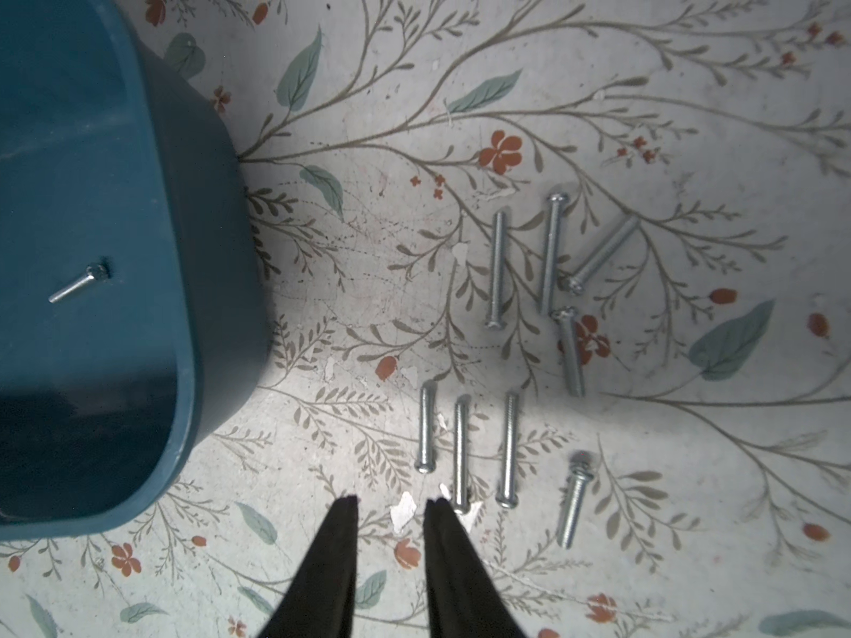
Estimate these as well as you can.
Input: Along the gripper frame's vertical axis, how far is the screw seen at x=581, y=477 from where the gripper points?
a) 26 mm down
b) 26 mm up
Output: a) 26 mm down
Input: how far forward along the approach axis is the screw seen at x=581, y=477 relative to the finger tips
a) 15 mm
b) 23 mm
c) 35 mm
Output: c) 35 mm
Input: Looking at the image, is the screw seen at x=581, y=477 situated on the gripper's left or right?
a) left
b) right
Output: b) right
